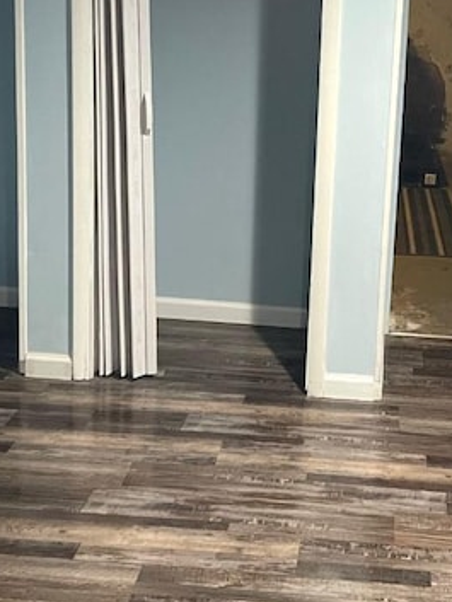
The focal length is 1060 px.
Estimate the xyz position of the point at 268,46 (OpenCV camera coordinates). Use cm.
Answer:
(19, -113, 462)

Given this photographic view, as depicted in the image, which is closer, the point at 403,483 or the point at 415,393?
the point at 403,483

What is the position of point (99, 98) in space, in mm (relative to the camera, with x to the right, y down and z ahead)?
(-493, -793, 4124)

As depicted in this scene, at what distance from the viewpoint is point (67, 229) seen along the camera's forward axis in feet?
14.0

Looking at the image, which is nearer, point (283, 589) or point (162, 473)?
point (283, 589)

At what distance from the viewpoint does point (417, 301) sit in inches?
214

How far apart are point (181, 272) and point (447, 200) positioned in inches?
121

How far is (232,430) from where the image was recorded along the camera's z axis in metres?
4.04

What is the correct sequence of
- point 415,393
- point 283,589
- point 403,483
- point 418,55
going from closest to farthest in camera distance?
point 283,589 < point 403,483 < point 415,393 < point 418,55

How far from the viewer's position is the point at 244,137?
15.7 ft

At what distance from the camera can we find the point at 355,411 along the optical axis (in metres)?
4.22

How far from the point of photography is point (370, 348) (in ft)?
14.0

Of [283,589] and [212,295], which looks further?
[212,295]

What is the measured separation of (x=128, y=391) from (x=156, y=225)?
92cm

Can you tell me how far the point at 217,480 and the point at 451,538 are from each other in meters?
0.81

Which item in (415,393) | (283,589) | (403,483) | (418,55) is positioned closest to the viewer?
(283,589)

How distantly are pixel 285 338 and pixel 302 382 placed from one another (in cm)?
49

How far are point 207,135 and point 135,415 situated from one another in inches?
54.0

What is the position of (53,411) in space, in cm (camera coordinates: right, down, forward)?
(-65, 41, 418)

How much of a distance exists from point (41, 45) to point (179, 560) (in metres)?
2.00

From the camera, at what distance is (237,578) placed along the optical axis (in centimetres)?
316

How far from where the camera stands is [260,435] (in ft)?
13.1

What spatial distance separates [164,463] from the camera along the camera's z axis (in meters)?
3.80
